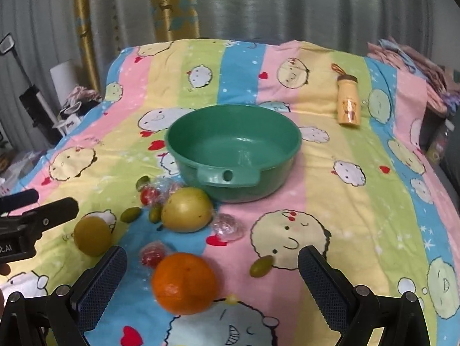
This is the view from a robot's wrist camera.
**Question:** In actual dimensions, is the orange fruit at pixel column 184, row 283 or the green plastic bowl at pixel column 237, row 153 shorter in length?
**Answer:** the orange fruit

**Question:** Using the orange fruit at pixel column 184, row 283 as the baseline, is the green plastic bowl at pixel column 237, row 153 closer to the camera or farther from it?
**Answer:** farther

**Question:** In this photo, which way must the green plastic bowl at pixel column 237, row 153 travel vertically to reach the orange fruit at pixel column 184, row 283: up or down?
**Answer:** down

